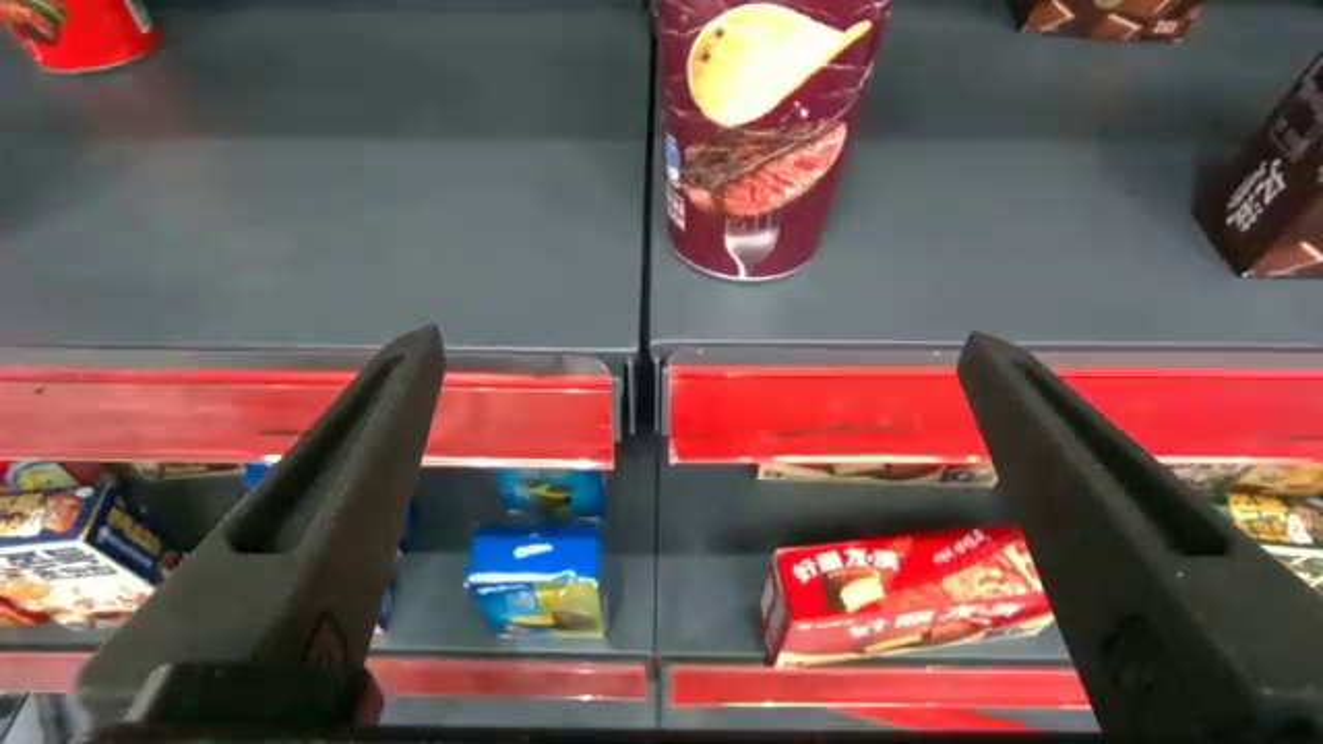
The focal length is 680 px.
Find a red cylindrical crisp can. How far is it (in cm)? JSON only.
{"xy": [79, 34], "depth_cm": 37.1}
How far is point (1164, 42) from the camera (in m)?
0.372
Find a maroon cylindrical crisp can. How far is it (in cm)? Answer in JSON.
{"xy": [765, 60], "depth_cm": 20.2}
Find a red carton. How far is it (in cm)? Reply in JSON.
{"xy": [865, 598], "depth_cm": 47.6}
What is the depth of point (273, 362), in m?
0.253
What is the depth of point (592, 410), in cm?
25.0
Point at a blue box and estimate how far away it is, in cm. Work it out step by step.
Position in the image: (534, 567)
Edge pixels: (466, 579), (598, 579)
Apparent size = 598 − 466 = 132 px
True size ≈ 9.4 cm
Distance from the camera = focal length × true size / apparent size = 680 × 9.4 / 132 = 48.4 cm
